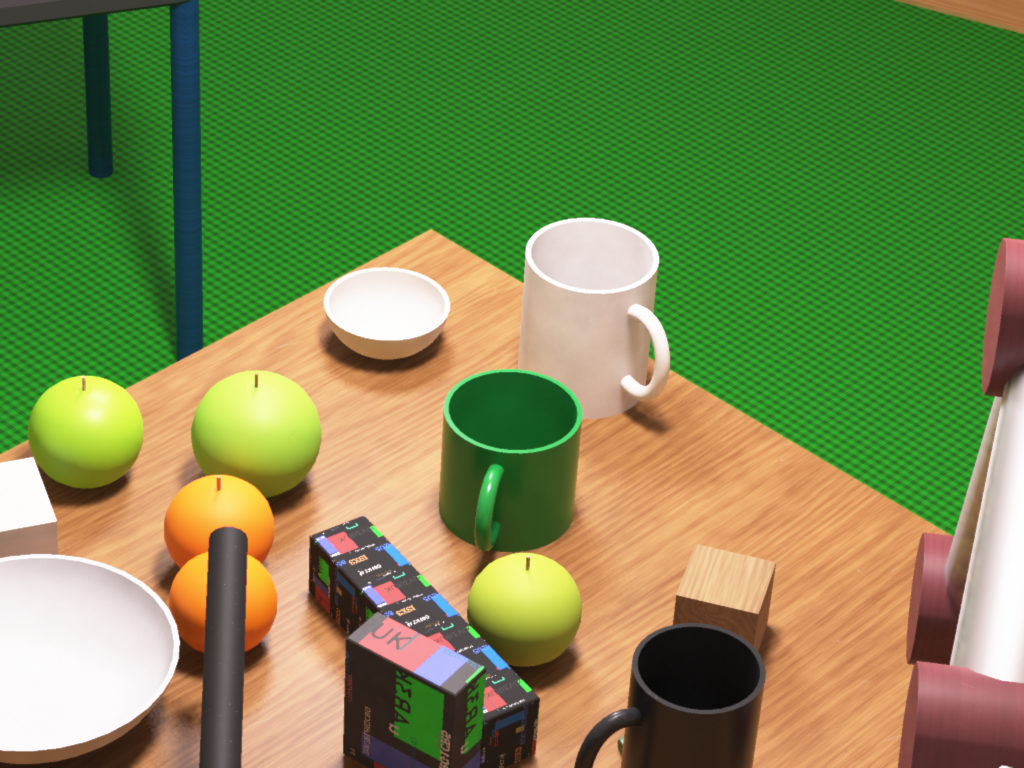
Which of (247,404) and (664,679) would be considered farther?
(247,404)

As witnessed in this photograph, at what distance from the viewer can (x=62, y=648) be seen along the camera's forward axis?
167.8 centimetres

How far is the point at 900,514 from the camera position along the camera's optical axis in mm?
1829

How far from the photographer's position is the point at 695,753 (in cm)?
152.1

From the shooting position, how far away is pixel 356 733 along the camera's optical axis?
160.9cm

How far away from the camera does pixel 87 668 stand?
1666mm

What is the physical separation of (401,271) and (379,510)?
0.731ft

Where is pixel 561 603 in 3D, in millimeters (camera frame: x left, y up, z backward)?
(-29, -128, -1662)

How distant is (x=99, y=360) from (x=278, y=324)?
3.356 feet

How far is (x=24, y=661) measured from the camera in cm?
166.8

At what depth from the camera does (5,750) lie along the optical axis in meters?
1.555

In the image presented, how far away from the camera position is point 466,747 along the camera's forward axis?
5.183ft

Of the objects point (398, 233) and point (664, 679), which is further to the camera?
point (398, 233)

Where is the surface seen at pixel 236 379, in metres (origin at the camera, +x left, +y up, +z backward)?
(0.172, 0.003, -1.783)

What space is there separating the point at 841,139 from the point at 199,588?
186.1cm

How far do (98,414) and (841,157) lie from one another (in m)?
1.727

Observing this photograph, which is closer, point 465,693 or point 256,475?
point 465,693
